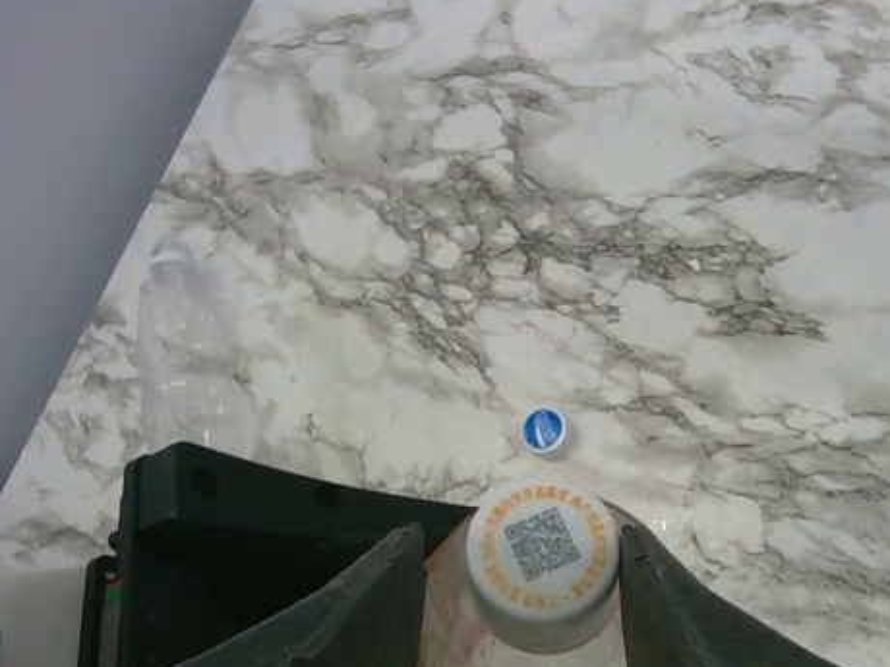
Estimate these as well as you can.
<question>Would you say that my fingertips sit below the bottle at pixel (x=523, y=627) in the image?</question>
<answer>No.</answer>
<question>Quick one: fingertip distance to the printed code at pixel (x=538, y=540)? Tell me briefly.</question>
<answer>It measures 8 millimeters.</answer>
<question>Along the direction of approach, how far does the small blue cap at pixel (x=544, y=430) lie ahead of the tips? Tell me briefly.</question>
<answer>Something like 222 millimeters.</answer>
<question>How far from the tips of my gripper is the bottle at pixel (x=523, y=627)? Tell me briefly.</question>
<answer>The bottle at pixel (x=523, y=627) is 16 millimeters away.</answer>
